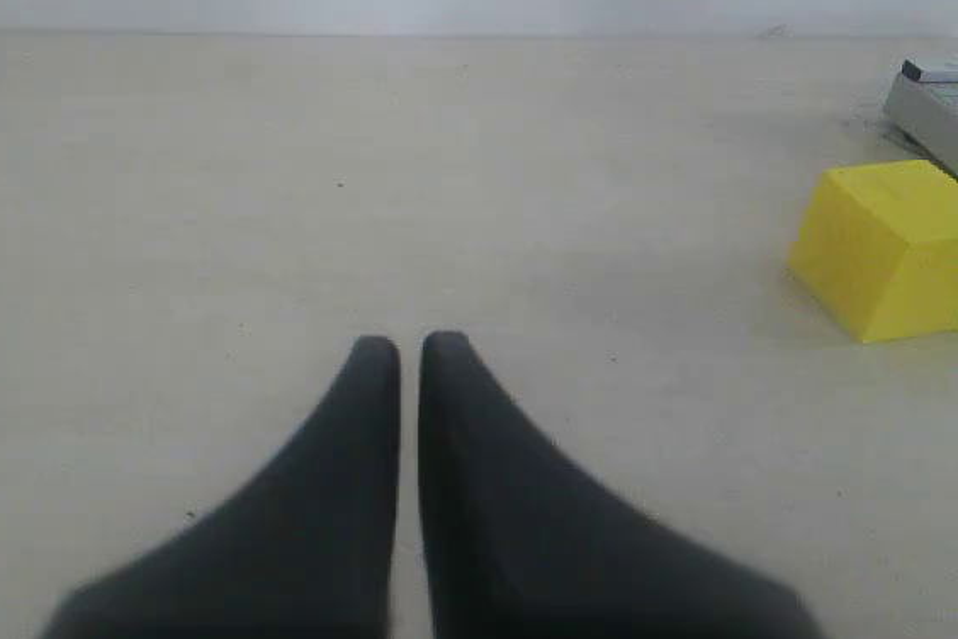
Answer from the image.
| fingertips to the cube near (885, 247) | 32.7 centimeters |
